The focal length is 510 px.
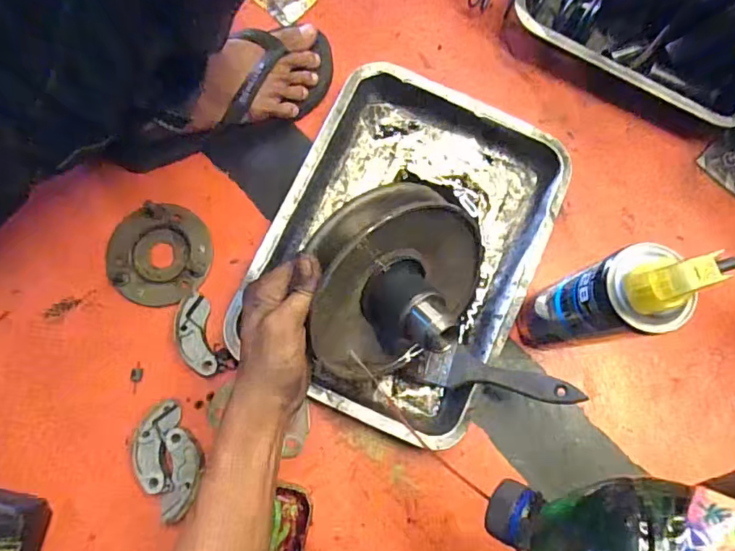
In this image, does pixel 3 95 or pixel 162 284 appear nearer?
pixel 3 95

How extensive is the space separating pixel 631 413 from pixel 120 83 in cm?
59.1

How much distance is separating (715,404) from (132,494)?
0.601m

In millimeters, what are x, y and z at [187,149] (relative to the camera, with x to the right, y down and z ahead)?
(-195, -136, 547)

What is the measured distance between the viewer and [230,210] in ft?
1.833

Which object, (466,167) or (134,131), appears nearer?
(134,131)

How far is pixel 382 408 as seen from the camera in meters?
0.503

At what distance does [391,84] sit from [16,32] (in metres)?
0.345

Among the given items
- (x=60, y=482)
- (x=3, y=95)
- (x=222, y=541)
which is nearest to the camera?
(x=222, y=541)

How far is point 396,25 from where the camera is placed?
606 mm

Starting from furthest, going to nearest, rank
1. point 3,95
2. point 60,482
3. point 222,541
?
point 60,482, point 3,95, point 222,541

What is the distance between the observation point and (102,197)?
54.3cm

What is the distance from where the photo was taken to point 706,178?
1.831 feet

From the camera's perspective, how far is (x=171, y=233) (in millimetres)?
541

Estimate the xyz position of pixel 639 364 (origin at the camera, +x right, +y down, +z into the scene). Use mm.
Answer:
(285, 93, 531)

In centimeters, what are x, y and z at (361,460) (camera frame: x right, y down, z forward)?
(-0.6, 18.5, 50.5)

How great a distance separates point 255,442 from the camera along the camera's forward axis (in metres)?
0.348

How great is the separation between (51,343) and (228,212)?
0.742ft

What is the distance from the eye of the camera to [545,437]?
0.522 m

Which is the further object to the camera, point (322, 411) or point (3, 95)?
point (322, 411)

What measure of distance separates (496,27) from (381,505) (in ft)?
1.776

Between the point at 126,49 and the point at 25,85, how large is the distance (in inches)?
3.81

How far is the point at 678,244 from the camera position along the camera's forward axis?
0.558 metres
